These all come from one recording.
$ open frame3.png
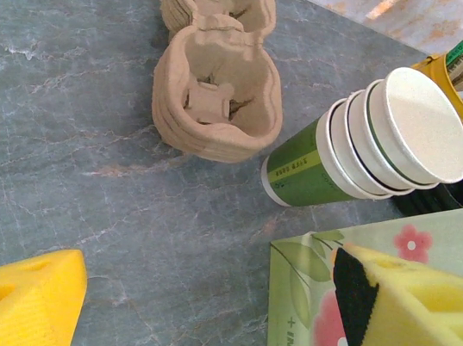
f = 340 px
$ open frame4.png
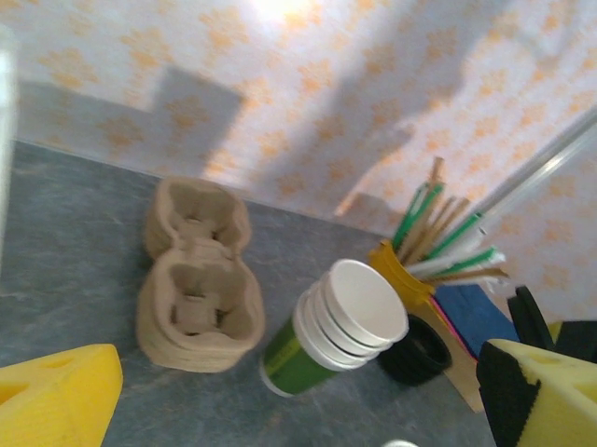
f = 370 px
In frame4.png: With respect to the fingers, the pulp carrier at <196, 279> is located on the left.
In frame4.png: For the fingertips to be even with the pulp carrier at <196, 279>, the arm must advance 23.9 cm.
